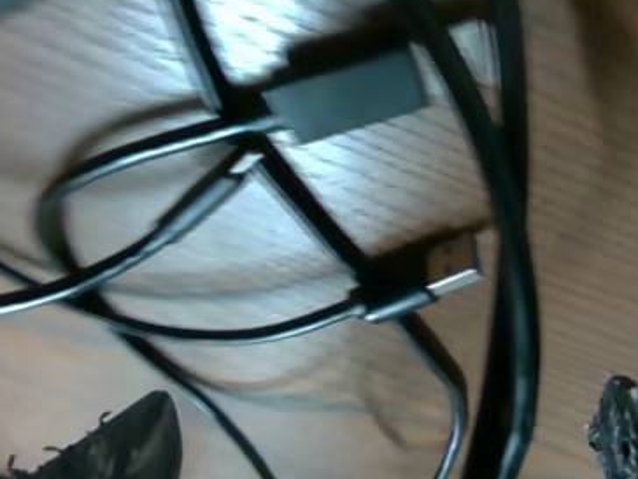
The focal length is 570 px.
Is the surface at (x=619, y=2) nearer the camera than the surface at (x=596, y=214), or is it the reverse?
surface at (x=619, y=2)
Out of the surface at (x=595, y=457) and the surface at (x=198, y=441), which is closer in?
surface at (x=595, y=457)
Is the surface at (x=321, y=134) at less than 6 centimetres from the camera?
Nope.
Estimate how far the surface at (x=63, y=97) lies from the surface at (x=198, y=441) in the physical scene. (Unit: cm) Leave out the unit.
17
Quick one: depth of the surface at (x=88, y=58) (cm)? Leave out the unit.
12
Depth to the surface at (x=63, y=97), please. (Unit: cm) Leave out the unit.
13
